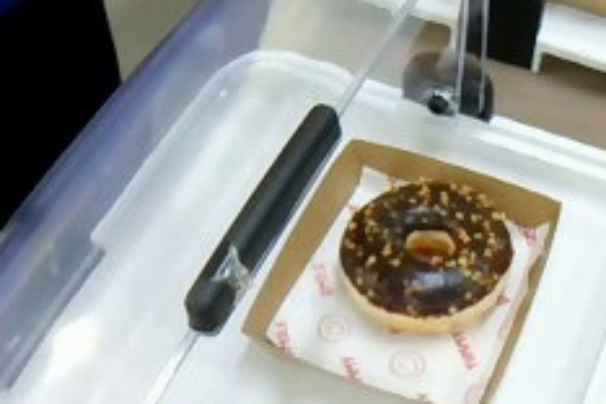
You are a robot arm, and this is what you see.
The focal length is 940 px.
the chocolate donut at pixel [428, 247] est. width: 9.2 centimetres
